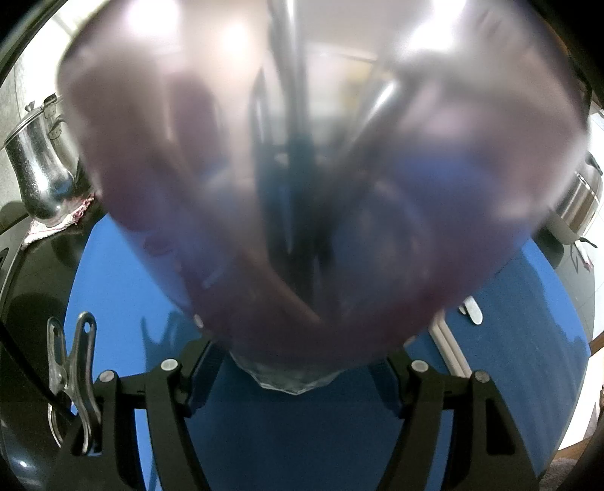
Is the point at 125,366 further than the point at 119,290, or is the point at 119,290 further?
the point at 119,290

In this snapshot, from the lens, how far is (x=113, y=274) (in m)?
0.142

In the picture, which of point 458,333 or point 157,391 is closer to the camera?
point 157,391

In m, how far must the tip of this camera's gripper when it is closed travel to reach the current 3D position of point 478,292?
0.164

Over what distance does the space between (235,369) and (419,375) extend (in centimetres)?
9.2

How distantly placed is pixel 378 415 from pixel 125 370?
0.149 m

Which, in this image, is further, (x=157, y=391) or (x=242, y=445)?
(x=242, y=445)

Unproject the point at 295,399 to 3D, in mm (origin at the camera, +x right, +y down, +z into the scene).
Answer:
(1, 74, 104)

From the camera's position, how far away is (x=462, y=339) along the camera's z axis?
0.414 feet

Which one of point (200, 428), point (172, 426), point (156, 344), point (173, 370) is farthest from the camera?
point (156, 344)

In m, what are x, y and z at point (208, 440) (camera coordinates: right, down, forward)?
(-0.043, 0.093, 0.084)

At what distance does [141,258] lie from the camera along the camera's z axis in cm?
14.8

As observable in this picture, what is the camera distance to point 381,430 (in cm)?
9.1

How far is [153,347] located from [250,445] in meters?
0.079

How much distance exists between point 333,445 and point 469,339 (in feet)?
0.396

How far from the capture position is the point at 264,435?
0.293ft

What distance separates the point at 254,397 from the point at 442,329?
12.5cm

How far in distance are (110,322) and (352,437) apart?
0.546ft

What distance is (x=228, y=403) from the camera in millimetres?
99

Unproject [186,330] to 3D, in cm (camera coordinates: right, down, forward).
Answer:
(-6.4, 4.4, 12.3)

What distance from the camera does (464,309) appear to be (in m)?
0.142

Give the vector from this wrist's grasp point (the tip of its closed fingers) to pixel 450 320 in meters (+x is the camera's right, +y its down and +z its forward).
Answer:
(0.115, 0.011, 0.006)

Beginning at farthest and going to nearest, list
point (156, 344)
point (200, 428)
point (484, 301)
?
point (484, 301)
point (156, 344)
point (200, 428)

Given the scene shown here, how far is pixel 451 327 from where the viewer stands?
0.132m

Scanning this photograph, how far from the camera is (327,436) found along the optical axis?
90 millimetres

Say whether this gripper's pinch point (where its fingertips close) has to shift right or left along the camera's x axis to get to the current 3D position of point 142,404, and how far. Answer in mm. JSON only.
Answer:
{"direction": "left", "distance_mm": 54}
